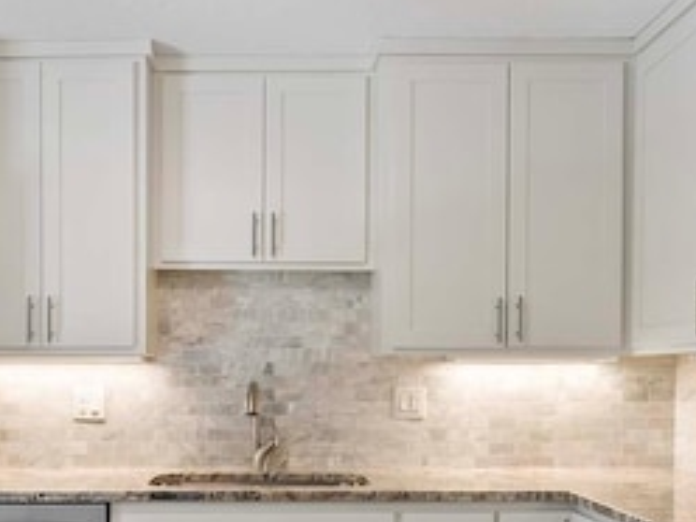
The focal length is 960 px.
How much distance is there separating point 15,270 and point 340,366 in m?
1.20

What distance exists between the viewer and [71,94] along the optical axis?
323 centimetres

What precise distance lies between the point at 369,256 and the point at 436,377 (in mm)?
535

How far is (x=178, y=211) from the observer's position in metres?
3.32

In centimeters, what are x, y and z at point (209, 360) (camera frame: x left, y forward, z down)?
(51, 347, 37)

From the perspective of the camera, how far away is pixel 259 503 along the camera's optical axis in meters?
2.85

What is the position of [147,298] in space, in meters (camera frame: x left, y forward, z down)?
(0.68, 3.18, 0.13)

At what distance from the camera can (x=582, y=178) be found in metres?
3.32

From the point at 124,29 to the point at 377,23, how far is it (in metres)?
0.80

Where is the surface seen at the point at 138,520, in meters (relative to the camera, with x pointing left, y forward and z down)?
(0.64, 2.80, 0.79)

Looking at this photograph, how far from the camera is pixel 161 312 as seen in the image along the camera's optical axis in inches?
137

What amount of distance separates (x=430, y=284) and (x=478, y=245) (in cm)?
20

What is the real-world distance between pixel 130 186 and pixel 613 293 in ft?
5.41

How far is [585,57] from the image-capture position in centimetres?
336

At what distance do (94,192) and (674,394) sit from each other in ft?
7.21

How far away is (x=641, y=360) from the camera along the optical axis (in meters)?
3.56

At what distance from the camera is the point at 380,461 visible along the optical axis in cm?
346

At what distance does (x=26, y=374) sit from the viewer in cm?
340
